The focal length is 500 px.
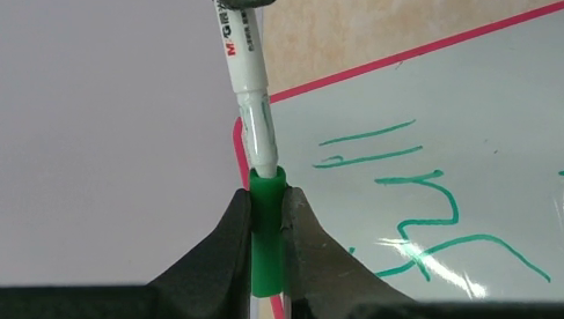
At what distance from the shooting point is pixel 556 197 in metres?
0.278

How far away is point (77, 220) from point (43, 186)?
6.1 centimetres

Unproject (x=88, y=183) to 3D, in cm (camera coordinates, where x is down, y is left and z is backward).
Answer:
(3.1, 25.9, -66.5)

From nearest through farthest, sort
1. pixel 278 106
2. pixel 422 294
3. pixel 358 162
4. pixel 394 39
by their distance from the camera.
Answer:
pixel 422 294, pixel 358 162, pixel 278 106, pixel 394 39

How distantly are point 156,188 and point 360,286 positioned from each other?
2.181ft

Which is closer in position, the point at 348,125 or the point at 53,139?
the point at 348,125

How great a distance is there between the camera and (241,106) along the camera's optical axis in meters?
0.136

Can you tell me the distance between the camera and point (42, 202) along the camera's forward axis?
63.3cm

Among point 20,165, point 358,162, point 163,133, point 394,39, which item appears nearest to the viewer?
point 358,162

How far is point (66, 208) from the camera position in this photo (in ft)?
2.126

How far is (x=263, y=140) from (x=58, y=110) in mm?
590

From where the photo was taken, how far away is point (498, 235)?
27.6cm

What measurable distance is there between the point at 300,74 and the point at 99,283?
39.2cm

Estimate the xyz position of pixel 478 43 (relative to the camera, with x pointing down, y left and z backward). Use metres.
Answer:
(-0.076, -0.128, -0.324)

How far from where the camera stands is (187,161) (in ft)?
2.433

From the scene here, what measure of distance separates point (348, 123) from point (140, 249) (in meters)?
0.472

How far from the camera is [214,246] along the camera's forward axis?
3.82 inches

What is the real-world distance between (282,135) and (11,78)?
0.459 metres

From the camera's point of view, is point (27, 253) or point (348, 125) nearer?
point (348, 125)

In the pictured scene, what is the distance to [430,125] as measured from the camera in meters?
0.308

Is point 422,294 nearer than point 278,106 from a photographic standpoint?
Yes

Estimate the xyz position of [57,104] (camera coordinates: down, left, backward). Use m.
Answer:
(-0.073, 0.296, -0.647)

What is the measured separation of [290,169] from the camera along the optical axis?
0.315 m
